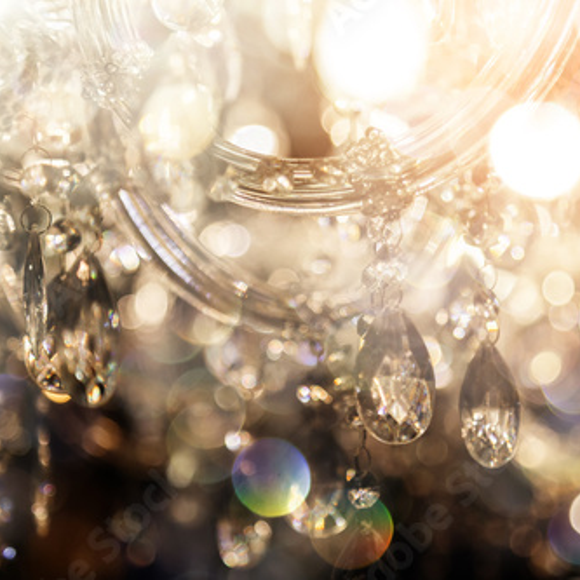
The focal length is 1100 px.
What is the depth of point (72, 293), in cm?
37.5
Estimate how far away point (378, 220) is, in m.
0.407
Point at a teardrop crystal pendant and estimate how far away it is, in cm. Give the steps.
Location: (37, 317)
Edges: (30, 232), (44, 389)
Size in pixels = √((44 - 30)² + (389 - 232)²) = 158 px
Physical size ≈ 5.4 cm
Distance from the camera = focal length × physical size / size in pixels = 1100 × 5.4 / 158 = 37.6 cm
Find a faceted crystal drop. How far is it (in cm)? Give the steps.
Location: (79, 337)
Edges: (75, 399), (84, 255)
Size in pixels = √((84 - 75)² + (399 - 255)²) = 144 px
Physical size ≈ 4.9 cm
Distance from the camera = focal length × physical size / size in pixels = 1100 × 4.9 / 144 = 37.4 cm
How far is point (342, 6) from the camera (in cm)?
42.7
